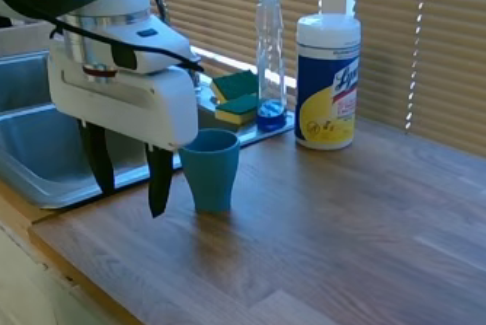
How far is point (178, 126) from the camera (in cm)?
55.8
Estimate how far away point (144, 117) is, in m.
0.574
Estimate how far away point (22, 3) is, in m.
0.448
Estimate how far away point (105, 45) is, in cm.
53.6
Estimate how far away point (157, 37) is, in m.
0.546
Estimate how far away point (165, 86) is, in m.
0.538
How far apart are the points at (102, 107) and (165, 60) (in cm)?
11.3
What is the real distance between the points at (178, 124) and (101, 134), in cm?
14.8
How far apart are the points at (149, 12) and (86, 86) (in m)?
0.111
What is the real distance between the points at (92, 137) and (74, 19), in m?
0.152
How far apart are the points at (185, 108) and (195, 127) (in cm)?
2.5
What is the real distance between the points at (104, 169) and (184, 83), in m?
0.184
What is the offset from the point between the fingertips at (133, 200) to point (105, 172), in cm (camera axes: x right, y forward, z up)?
-3.4, 0.4, 3.3
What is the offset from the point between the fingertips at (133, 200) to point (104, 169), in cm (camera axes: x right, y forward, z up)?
-3.5, 0.1, 3.6
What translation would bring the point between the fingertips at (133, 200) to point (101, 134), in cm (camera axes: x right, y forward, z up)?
-3.2, -1.9, 7.4
